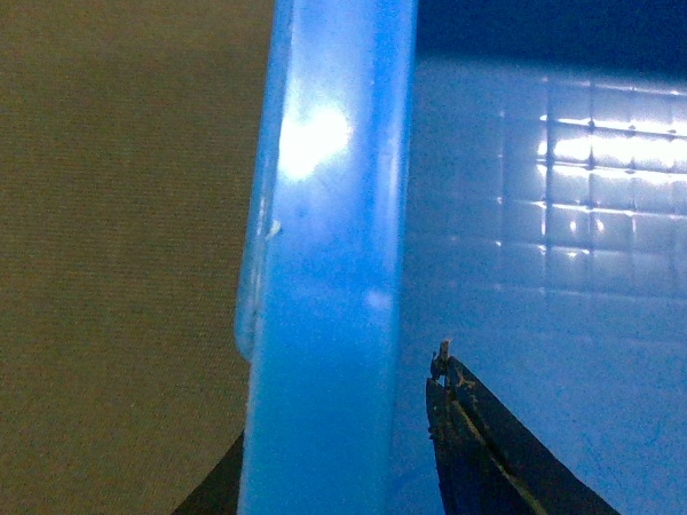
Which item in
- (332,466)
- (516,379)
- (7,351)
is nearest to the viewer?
(332,466)

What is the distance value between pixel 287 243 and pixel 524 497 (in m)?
0.048

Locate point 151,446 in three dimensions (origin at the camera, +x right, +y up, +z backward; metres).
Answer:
(-0.092, -0.091, -0.220)

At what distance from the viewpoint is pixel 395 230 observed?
0.064 metres

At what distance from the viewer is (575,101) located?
23.4 cm

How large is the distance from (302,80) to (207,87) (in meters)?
0.229

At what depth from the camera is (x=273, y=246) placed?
0.204 feet

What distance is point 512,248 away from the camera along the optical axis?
219 mm

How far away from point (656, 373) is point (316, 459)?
0.212m

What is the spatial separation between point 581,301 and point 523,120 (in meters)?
0.093

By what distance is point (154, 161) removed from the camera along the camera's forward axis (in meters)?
0.259

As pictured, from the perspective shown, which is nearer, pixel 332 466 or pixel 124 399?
pixel 332 466

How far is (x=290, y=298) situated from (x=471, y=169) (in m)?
0.185

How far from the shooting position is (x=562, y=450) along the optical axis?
0.198 metres

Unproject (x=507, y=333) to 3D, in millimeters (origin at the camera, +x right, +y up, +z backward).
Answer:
(75, -35, -209)

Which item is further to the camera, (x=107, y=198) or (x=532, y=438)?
(x=107, y=198)

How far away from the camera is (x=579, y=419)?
20.3cm

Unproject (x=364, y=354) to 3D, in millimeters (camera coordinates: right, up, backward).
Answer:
(3, -13, -64)

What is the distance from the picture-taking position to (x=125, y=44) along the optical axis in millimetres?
280

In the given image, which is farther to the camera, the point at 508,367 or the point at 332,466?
the point at 508,367

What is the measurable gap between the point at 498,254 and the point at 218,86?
0.605 ft

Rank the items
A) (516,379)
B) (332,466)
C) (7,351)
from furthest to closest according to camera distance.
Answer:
(7,351) > (516,379) > (332,466)

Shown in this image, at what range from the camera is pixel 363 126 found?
0.215 ft
